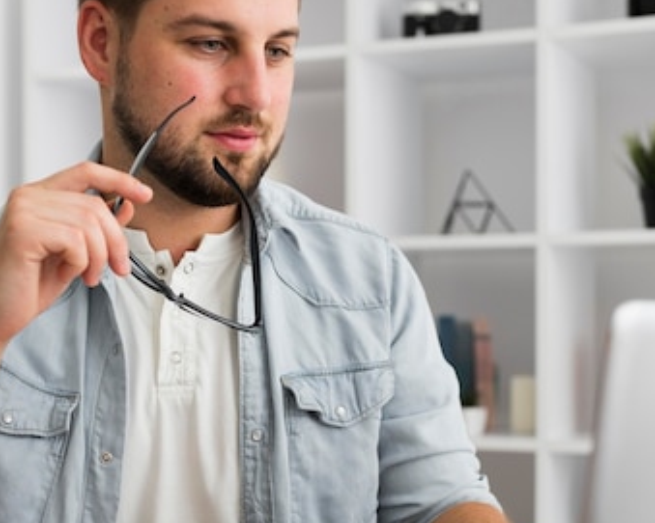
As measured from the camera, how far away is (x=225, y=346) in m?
1.71

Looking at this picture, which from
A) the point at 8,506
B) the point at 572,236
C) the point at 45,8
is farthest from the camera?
the point at 45,8

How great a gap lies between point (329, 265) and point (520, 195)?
1.51 metres

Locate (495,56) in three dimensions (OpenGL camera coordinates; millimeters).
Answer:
(368, 447, -3044)

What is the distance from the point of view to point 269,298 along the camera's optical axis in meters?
1.71

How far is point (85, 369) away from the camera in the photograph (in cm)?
164

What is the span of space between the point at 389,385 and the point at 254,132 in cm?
35

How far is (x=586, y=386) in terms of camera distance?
116 inches

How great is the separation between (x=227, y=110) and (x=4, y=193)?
1.82 metres

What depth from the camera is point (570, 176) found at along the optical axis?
2953mm

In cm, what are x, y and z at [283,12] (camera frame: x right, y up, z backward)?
(-6, 31, -177)

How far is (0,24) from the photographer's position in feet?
11.4

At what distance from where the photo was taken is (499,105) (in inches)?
128

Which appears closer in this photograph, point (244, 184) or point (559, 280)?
point (244, 184)

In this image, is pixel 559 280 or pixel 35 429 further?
pixel 559 280

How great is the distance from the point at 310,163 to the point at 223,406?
1782mm

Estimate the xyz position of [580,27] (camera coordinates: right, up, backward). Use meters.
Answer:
(0.52, 0.48, -2.85)

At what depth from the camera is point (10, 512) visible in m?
1.59

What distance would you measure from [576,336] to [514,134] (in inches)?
21.3

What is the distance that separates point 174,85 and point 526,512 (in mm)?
1761

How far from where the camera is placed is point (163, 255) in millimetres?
1762

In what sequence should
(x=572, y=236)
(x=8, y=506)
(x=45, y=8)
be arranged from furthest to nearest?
(x=45, y=8)
(x=572, y=236)
(x=8, y=506)

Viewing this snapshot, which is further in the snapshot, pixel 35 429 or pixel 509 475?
pixel 509 475
